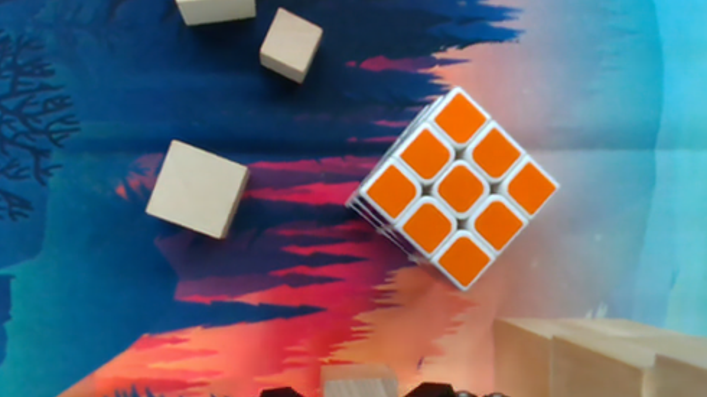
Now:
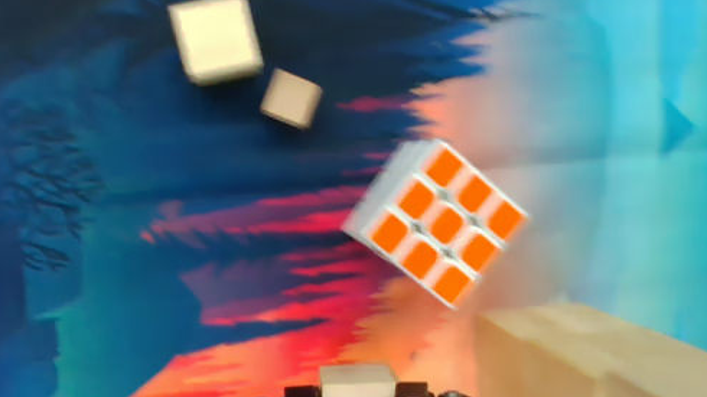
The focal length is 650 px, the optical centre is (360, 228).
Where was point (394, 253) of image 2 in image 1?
[399, 217]
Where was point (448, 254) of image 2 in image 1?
[462, 225]
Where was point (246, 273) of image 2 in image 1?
[230, 245]
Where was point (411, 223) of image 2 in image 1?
[421, 183]
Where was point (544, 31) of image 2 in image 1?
[588, 0]
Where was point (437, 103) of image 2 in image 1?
[461, 70]
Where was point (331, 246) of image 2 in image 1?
[330, 224]
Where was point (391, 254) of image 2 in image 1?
[395, 219]
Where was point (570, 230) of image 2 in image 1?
[610, 228]
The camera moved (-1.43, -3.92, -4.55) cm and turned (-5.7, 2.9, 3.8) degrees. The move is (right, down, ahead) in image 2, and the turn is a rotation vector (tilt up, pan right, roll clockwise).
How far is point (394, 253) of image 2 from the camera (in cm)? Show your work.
In image 1: (399, 217)
Lens distortion: small
With the camera's turn undone = (399, 217) rotated by (5.7, -2.9, -3.8) degrees = (363, 151)
Shift in y = 151 - 253 = -102 px
Pixels from centre = 151 - 228 = -77 px
Depth = (focal length * move down - pixels from centre * move ahead) / shift = (650 * (-3.92) - (-77) * (-4.55)) / (-102) = (-2548 - 350.35) / (-102) = -2898.35 / (-102) = 28.4 cm
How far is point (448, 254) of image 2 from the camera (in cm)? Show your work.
In image 1: (462, 225)
Lens distortion: small
With the camera's turn undone = (462, 225) rotated by (5.7, -2.9, -3.8) degrees = (426, 155)
Shift in y = 155 - 254 = -99 px
Pixels from centre = 155 - 228 = -73 px
Depth = (focal length * move down - pixels from centre * move ahead) / shift = (650 * (-3.92) - (-73) * (-4.55)) / (-99) = (-2548 - 332.15) / (-99) = -2880.15 / (-99) = 29.1 cm
